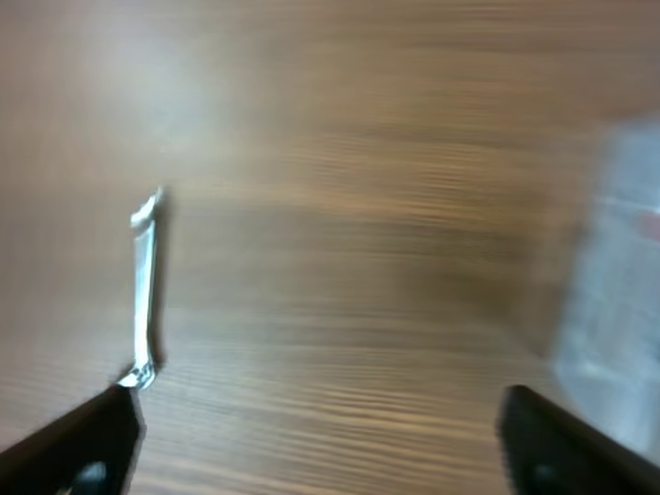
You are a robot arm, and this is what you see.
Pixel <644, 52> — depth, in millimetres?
Around 248mm.
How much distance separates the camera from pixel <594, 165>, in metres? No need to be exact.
Around 0.26m.
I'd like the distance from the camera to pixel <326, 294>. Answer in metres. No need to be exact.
Around 0.29m.
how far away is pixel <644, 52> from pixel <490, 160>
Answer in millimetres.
Around 99mm.
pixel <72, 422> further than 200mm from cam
No.
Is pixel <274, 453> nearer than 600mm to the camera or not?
Yes.
